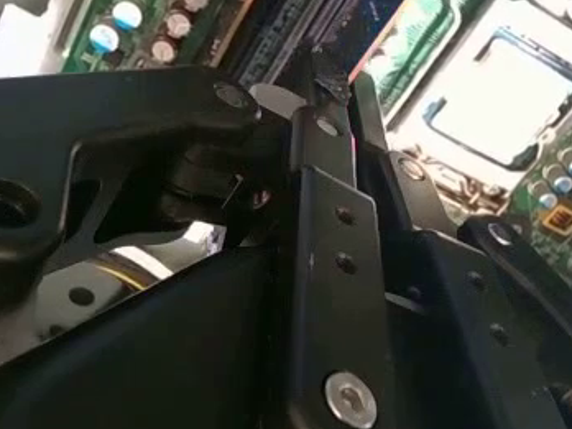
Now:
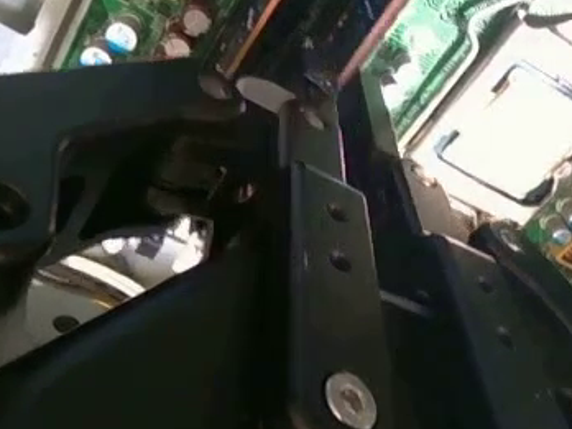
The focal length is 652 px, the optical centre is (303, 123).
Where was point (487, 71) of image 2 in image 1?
[469, 41]
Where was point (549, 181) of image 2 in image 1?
[534, 147]
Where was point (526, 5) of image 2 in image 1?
out of view
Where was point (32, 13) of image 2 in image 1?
out of view
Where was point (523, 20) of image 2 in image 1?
out of view
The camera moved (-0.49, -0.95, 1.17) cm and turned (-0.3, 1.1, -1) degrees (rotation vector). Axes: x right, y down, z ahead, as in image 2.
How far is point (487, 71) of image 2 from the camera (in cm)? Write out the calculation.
Same point in image 1: (469, 41)
Lens distortion: small
Corrected for the turn = (469, 41) rotated by (0.3, -1.1, 1) degrees = (457, 41)
Parallax in x = 457 − 487 = -30 px
Pixels from centre = 457 − 303 = 154 px
Depth = (focal length × move right − pixels from centre × move ahead) ÷ parallax = (652 × (-0.49) − 154 × 1.17) ÷ (-30) = (-319.48 − 180.18) ÷ (-30) = -499.66 ÷ (-30) = 16.7 cm
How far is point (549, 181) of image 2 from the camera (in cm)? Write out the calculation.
Same point in image 1: (534, 147)
Lens distortion: small
Corrected for the turn = (534, 147) rotated by (0.3, -1.1, 1) degrees = (520, 147)
Parallax in y = 147 − 181 = -34 px
Pixels from centre = 147 − 123 = 24 px
Depth = (focal length × move down − pixels from centre × move ahead) ÷ parallax = (652 × (-0.95) − 24 × 1.17) ÷ (-34) = (-619.4 − 28.08) ÷ (-34) = -647.48 ÷ (-34) = 19.0 cm
